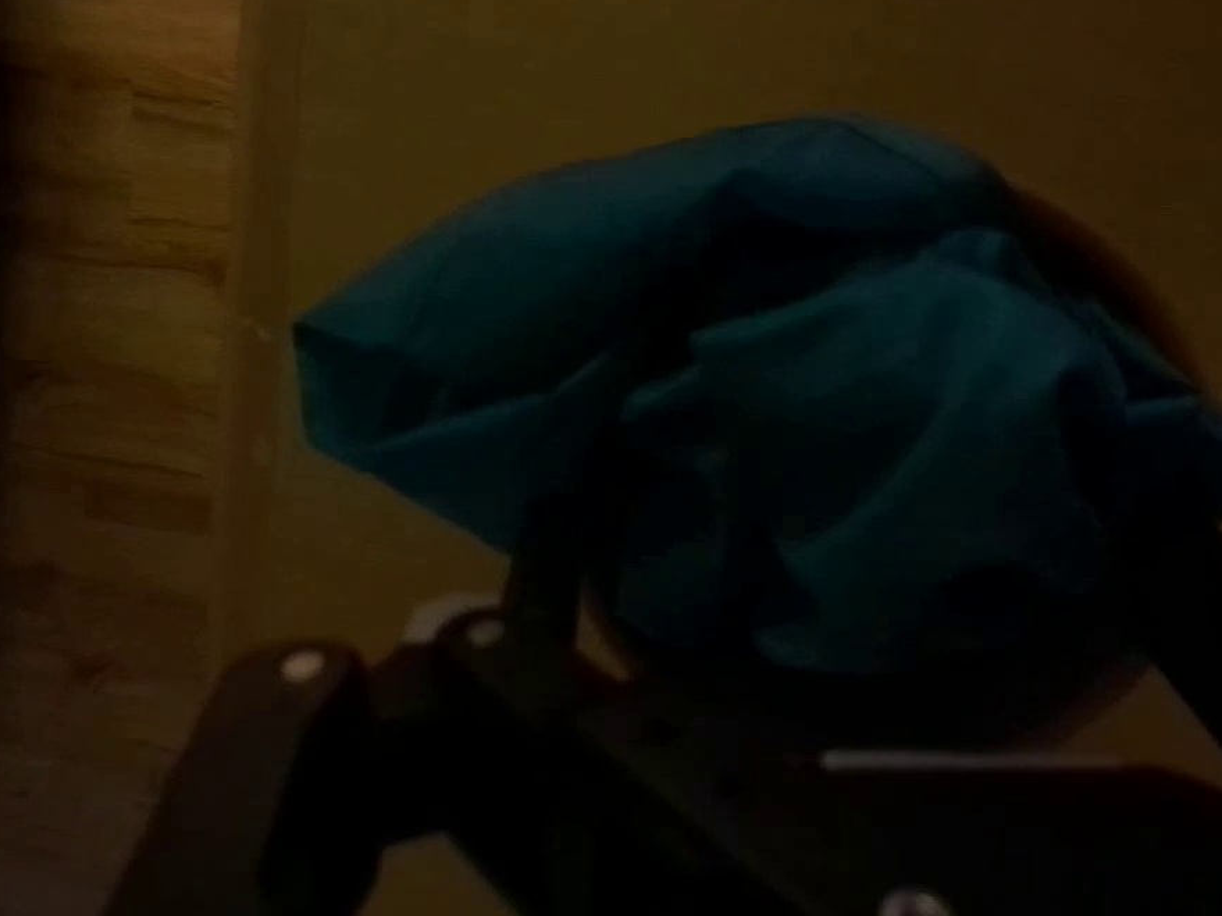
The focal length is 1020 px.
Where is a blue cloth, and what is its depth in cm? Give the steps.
Position in the image: (756, 299)
Edges: (726, 130), (849, 672)
Size in pixels = √((849 - 726)² + (672 - 130)²) = 556 px
True size ≈ 8.0 cm
Depth = focal length × true size / size in pixels = 1020 × 8.0 / 556 = 14.7 cm
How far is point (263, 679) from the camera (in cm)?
10.5
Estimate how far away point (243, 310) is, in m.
0.30
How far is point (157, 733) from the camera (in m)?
1.23
